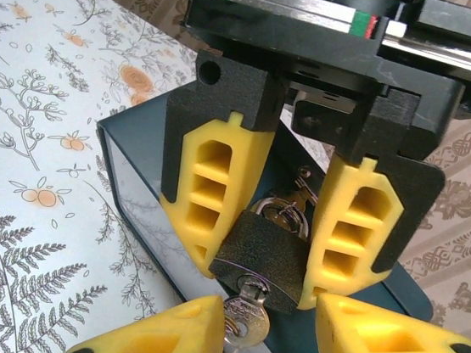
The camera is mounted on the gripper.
1. What is the full left/right, up/down, forward/back move of the jaws toward the grainy dark padlock at (262, 254) (mm)? Digits only. Count right and up and forward as positive.
[-2, +3, +22]
